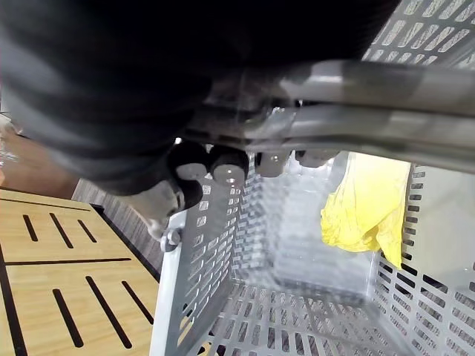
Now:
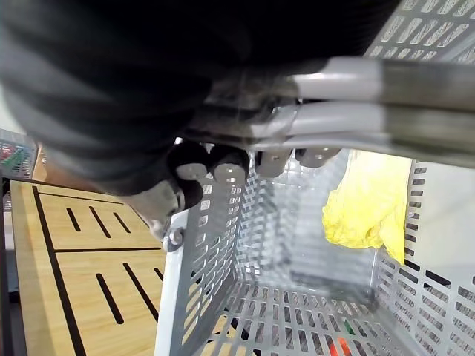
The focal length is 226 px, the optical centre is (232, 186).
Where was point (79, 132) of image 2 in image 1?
on the gripper
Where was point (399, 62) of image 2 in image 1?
on the gripper
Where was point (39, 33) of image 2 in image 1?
on the gripper
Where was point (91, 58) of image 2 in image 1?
on the gripper
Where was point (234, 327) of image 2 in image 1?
out of view
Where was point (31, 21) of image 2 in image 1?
on the gripper
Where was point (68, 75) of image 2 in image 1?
on the gripper
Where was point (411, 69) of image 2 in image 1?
on the gripper
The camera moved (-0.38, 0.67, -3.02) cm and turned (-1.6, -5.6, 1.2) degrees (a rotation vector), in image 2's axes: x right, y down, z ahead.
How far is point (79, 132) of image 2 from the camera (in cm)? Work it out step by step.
Same point in image 1: it moves with the camera, so can't triangulate
Estimated depth ≈ 5.1 cm
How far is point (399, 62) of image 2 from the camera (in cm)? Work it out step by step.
Same point in image 1: it moves with the camera, so can't triangulate
Estimated depth ≈ 5.2 cm
